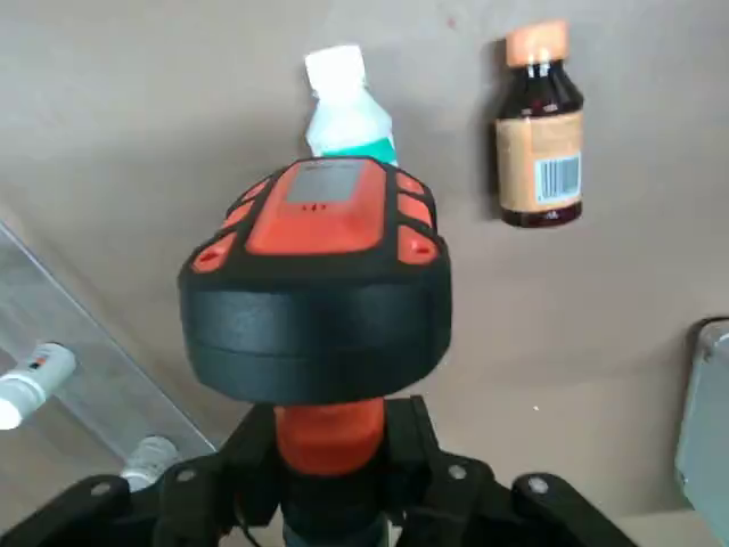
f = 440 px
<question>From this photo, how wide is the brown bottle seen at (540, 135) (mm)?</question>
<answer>44 mm</answer>
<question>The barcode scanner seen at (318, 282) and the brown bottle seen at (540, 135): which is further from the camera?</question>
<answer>the brown bottle</answer>
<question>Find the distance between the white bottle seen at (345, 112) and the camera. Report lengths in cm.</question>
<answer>21.9 cm</answer>
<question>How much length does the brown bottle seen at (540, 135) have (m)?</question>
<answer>0.099 m</answer>
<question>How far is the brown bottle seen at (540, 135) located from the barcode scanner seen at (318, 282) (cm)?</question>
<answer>18.6 cm</answer>
